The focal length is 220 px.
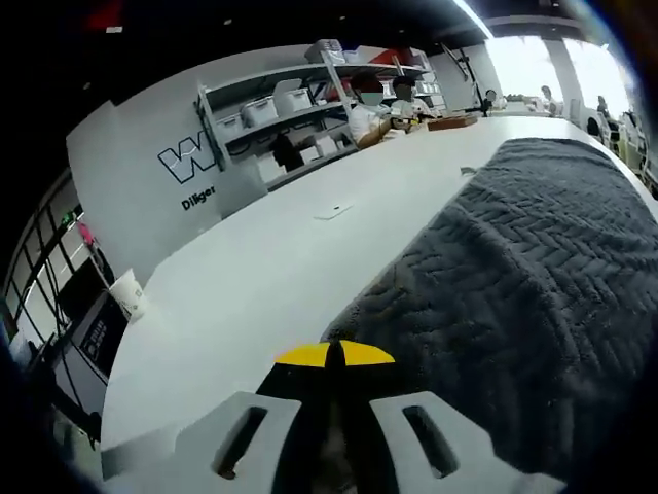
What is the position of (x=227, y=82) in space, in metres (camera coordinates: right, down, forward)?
(-0.959, -1.488, 1.389)

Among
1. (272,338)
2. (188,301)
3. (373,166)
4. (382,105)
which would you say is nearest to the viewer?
(272,338)

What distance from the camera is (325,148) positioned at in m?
2.391

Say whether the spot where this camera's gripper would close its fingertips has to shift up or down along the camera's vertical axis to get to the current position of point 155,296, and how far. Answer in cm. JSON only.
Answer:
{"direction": "down", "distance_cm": 5.8}

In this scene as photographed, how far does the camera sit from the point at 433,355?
9.3 cm

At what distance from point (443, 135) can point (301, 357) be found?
3.283 ft

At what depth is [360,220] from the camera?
278 mm

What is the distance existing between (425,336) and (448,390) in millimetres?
36

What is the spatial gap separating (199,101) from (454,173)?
8.251 feet

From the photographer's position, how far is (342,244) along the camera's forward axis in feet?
0.784

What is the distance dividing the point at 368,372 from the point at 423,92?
4.460 metres

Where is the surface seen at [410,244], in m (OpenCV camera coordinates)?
(0.069, -0.002, 0.186)

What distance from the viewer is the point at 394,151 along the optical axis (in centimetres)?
70.0

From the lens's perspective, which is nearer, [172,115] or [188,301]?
[188,301]

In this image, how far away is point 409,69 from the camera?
2.806 m

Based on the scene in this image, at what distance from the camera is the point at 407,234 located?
0.208 meters

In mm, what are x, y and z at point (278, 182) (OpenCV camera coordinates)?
(-504, -585, 1895)

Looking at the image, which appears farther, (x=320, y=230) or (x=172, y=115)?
(x=172, y=115)

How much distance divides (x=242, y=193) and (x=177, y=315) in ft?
4.817

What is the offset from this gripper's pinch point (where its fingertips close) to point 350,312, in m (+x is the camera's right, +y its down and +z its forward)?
(0.014, -0.006, 0.020)

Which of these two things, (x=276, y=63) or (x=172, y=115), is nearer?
(x=172, y=115)

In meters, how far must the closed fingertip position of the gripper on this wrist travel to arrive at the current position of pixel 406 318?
0.047

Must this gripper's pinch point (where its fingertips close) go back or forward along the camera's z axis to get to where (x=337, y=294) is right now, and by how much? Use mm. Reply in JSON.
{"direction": "forward", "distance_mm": 45}

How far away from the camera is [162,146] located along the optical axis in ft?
5.273

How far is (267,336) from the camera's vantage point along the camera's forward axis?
0.154 metres

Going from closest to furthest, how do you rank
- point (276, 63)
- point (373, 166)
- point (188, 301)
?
point (188, 301) < point (373, 166) < point (276, 63)

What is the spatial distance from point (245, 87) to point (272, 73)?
1.065 ft
